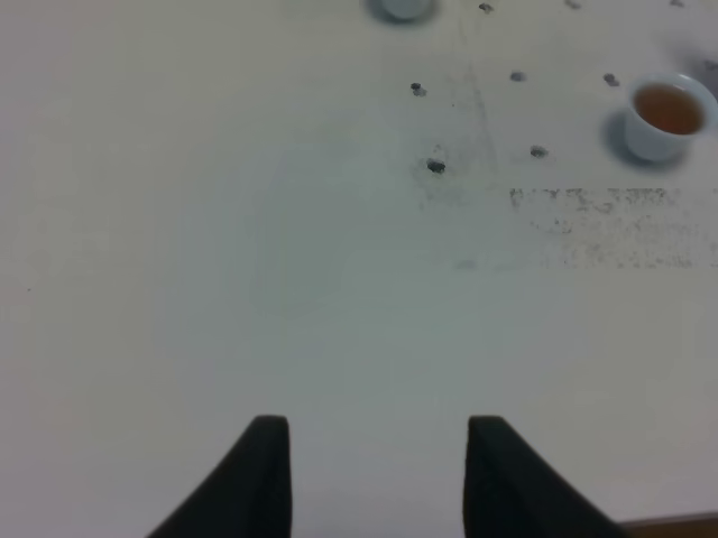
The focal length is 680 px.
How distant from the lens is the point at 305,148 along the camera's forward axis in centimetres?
39.1

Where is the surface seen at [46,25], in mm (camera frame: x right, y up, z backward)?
(-202, 157, -435)

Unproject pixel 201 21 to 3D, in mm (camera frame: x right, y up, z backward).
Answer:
(-105, 162, -442)

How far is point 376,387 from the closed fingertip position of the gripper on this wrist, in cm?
19.5

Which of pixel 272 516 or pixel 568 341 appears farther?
pixel 568 341

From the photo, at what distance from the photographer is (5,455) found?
0.294m

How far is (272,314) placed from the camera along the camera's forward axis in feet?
1.100

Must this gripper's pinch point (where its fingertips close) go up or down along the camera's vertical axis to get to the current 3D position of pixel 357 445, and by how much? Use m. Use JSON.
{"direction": "down", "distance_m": 0.047}

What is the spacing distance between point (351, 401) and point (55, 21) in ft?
1.036

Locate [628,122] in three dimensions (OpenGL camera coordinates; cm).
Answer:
(14.9, 8.5, -38.7)

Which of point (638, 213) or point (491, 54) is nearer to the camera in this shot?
point (638, 213)

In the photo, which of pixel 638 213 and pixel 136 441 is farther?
pixel 638 213

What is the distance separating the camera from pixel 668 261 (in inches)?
14.18

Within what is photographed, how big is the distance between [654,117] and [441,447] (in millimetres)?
230

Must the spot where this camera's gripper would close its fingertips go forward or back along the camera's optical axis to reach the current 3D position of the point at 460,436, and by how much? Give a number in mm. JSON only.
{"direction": "forward", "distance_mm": 183}

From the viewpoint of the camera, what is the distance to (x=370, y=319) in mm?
336

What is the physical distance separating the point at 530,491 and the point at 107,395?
26.0 cm

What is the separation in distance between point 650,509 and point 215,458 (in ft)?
0.617

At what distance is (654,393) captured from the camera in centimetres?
32.2

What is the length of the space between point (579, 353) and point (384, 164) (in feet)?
0.486

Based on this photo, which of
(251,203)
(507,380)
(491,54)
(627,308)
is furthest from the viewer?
(491,54)

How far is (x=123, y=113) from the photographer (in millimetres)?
399

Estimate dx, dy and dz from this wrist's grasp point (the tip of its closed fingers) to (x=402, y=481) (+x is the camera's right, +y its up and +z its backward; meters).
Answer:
(0.013, -0.060, -0.172)

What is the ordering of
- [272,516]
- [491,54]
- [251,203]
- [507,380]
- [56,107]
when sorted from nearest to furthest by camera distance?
[272,516], [507,380], [251,203], [56,107], [491,54]

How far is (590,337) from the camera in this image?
336mm

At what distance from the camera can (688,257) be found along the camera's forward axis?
362 mm

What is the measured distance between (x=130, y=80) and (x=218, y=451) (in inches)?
9.36
